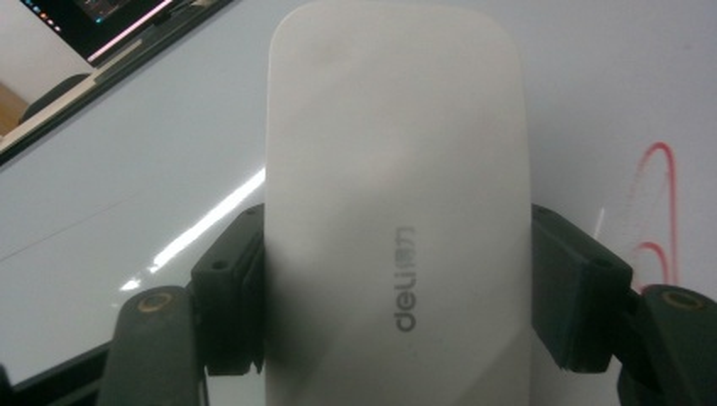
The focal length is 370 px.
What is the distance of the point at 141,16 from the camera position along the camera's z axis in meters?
1.535

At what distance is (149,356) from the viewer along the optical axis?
54 mm

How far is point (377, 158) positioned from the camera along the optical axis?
83 millimetres

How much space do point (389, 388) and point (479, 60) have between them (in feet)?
0.257

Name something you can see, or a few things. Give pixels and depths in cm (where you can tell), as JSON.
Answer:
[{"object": "eraser", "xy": [393, 212], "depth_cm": 8.3}, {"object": "red strokes", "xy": [673, 212]}]

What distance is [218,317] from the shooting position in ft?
0.229

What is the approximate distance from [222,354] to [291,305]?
0.017 meters

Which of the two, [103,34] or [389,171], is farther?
[103,34]

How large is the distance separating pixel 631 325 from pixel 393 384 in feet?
0.159

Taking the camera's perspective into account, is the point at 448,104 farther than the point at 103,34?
No

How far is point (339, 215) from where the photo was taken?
82 mm

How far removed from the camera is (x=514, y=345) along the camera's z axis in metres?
0.085

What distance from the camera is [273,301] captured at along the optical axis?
0.269ft

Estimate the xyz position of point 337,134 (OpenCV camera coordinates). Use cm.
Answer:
(-0.5, -1.6, 8.3)

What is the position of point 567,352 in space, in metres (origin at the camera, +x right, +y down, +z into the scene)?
(0.042, 0.030, 0.073)

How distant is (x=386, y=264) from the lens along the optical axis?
82 mm

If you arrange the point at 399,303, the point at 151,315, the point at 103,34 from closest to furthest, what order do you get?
the point at 151,315
the point at 399,303
the point at 103,34
